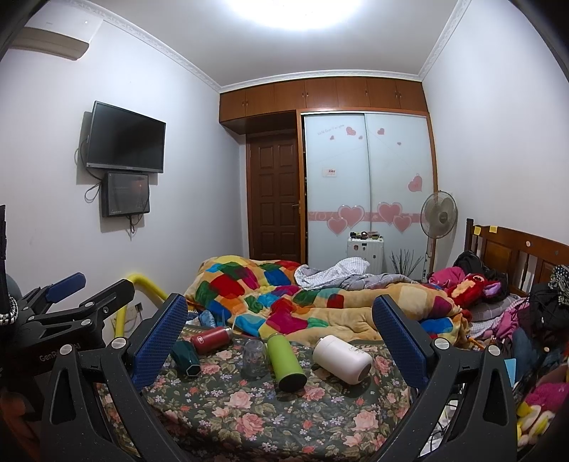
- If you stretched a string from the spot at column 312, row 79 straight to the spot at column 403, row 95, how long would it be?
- Approximately 1.12 metres.
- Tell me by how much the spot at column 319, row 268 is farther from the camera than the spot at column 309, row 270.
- Approximately 1.12 metres.
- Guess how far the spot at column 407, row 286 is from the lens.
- Approximately 0.80 metres.
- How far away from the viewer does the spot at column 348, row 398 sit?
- Approximately 0.37 metres.
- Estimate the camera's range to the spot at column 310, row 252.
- Approximately 2.49 metres.
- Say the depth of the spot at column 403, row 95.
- Approximately 1.87 metres.
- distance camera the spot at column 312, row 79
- Approximately 2.13 metres.
